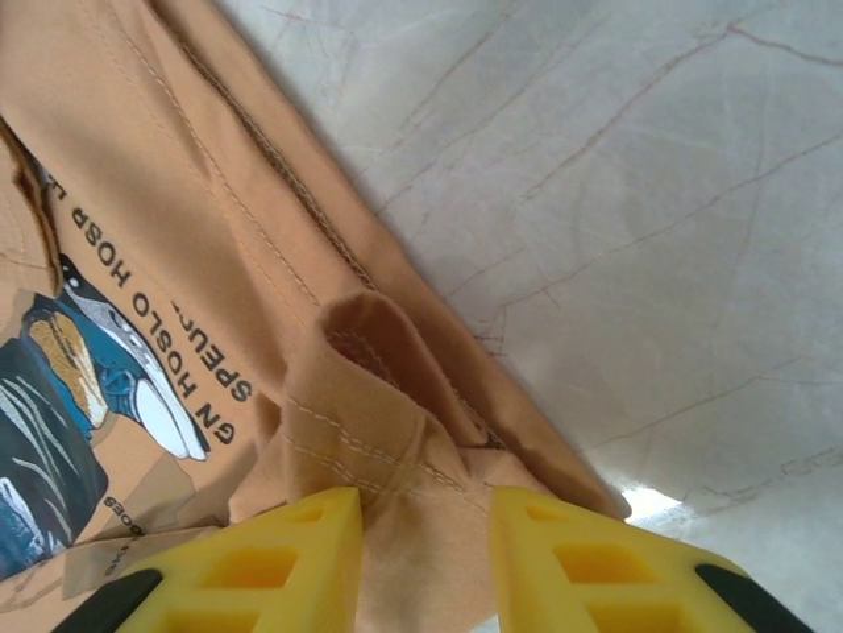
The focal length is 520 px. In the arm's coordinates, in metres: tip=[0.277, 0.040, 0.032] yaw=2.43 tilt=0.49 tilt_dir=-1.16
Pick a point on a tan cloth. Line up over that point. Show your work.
Tan cloth: at (318, 368)
Where the gripper would land: (447, 483)
Error right in the image: about -0.020 m
Error up in the image: about 0.025 m
Image right, in the arm's axes = (cos(yaw), sin(yaw)) = (cos(2.43), sin(2.43)) = (-0.757, 0.653)
Image up, in the arm's axes = (-sin(yaw), cos(yaw)) = (-0.653, -0.757)
Move = error right * image right + error up * image up = -0.020 * (-0.757, 0.653) + 0.025 * (-0.653, -0.757) = (-0.001, -0.032) m
New position = tip + move = (0.277, 0.040) + (-0.001, -0.032) = (0.276, 0.008) m
Distance to move = sqrt((-0.001)^2 + (-0.032)^2) = 0.032 m
Lined up to begin with (within 0.02 m)? 0.032 >= 0.02, so no
